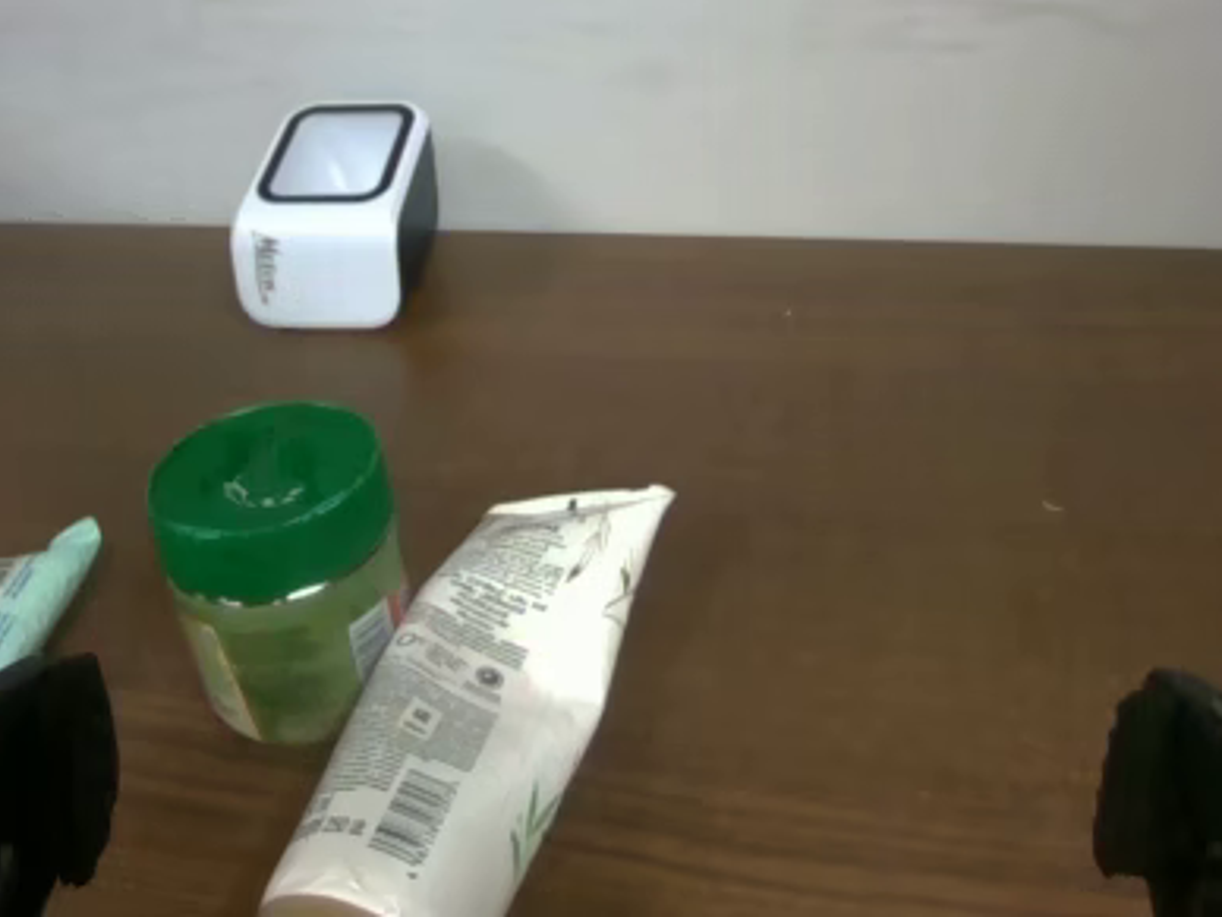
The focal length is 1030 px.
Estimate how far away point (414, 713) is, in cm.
26.5
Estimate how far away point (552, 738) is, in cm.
27.7
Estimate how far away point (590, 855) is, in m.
0.272
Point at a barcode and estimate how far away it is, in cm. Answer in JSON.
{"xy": [423, 795], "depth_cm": 23.9}
